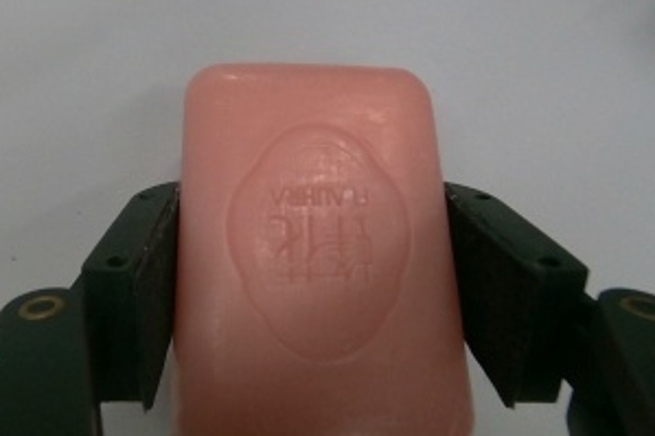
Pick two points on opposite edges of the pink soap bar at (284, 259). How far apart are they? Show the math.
Real size: about 4.8 cm
Edges: (180, 259), (450, 259)
Size in the image = 450 - 180 = 270 px
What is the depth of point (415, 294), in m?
0.081
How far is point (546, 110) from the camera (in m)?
0.137
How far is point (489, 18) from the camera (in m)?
0.146
